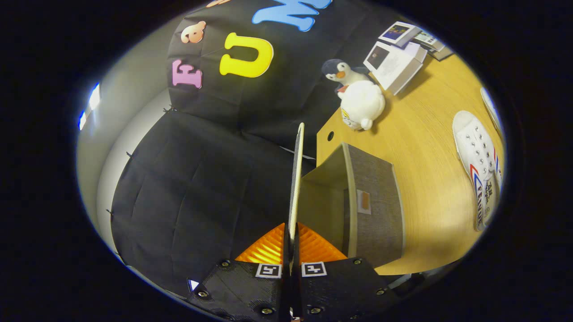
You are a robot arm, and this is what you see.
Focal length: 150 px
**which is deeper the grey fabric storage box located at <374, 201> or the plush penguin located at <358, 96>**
The plush penguin

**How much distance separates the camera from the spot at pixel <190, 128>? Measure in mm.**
About 920 millimeters

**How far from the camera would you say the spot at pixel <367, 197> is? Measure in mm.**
About 208 millimeters

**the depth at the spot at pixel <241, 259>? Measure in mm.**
About 76 millimeters

